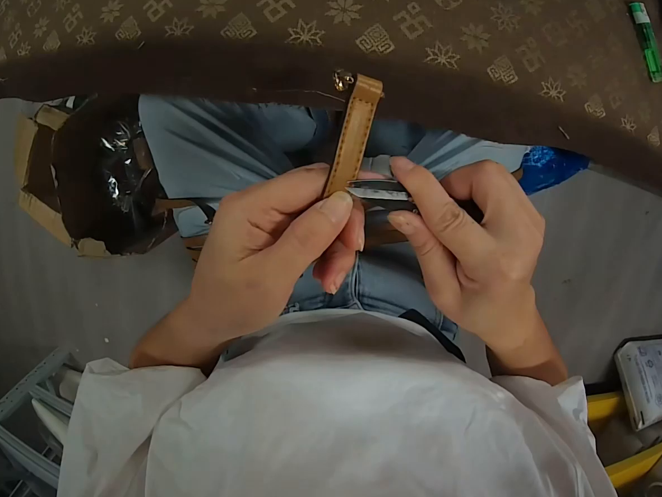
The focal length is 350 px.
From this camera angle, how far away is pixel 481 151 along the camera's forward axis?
0.39m

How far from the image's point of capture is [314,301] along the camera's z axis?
362 mm

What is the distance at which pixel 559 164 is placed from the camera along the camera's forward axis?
76.9cm

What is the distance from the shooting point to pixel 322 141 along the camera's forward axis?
73.4 cm

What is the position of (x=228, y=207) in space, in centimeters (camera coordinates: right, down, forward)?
(-4.9, -2.0, 16.0)

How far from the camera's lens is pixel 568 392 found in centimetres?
21.7

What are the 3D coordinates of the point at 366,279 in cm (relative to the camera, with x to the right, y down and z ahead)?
(3.8, 3.4, 36.6)

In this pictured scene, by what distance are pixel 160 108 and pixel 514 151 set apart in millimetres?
489

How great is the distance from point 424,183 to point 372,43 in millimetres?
110

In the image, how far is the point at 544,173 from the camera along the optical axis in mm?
801

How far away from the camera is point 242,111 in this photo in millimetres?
476

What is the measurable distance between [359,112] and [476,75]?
117mm

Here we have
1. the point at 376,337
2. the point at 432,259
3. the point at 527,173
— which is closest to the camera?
the point at 432,259

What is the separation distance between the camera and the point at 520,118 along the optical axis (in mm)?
230

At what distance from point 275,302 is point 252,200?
51mm

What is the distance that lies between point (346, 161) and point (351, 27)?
4.33 inches

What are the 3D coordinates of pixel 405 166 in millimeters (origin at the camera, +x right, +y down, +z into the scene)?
(38, -41, 168)

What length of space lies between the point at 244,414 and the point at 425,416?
0.11m

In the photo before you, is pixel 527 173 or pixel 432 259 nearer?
pixel 432 259

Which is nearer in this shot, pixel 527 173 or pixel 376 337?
pixel 376 337

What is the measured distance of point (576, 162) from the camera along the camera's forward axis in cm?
75.9

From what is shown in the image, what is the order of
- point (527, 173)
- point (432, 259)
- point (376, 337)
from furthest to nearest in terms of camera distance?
point (527, 173), point (376, 337), point (432, 259)
